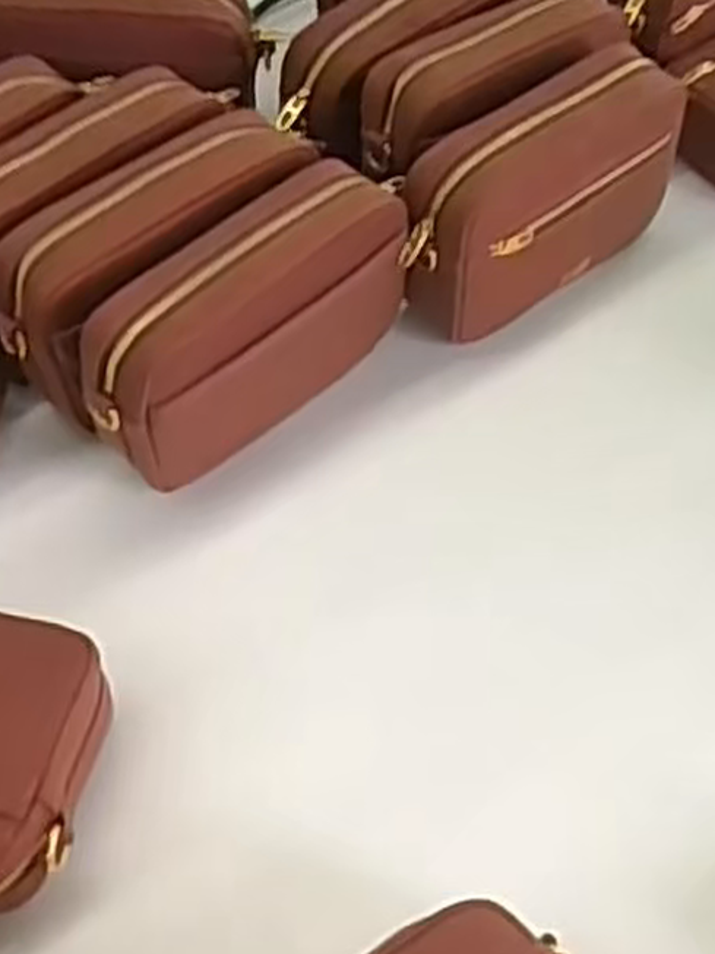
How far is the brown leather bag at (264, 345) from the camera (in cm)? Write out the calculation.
Edges: (95, 428), (407, 213)
True span ≈ 20.8 cm
Span in pixels = √((407 − 95)² + (428 − 213)²) = 379 px
Focal length ≈ 1170 px
Depth = focal length × true span ÷ span in pixels = 1170 × 20.8 ÷ 379 = 64.2 cm
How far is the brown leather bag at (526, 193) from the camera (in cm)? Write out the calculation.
Edges: (406, 279), (685, 96)
True span ≈ 20.2 cm
Span in pixels = √((685 − 406)² + (279 − 96)²) = 334 px
Depth = focal length × true span ÷ span in pixels = 1170 × 20.2 ÷ 334 = 70.8 cm
